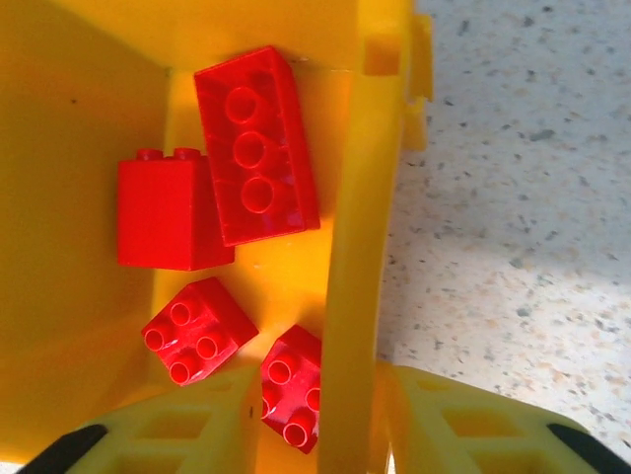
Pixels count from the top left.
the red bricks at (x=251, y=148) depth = 133 mm
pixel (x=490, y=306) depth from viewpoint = 138 mm
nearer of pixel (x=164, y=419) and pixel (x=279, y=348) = pixel (x=164, y=419)
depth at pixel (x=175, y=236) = 142 mm
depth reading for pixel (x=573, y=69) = 126 mm
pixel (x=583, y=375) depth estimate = 130 mm
